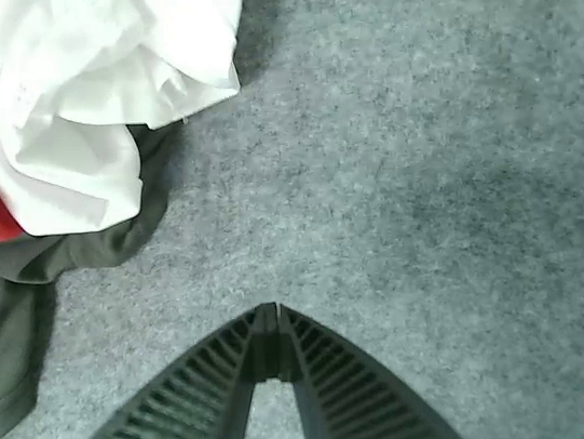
Next: depth of the point at 46,244 minus depth of the white shirt @ 79,91.
4.4 centimetres
Which has the lower depth value, the point at 165,387 or the dark shirt @ 11,331?
the point at 165,387
Give the depth of the point at 79,332 relative to the camera.
24.3 centimetres
What is the distance between the camera and the point at 214,208?
23.5 centimetres
If I drew a straight line from the dark shirt @ 11,331 to the point at 46,244, how long would it be?
4.7 centimetres
Please compute the straight-line distance between the white shirt @ 79,91 and the point at 214,208.
8.1 centimetres
How far from the camera would you say the point at 383,65 is?
22.5 centimetres
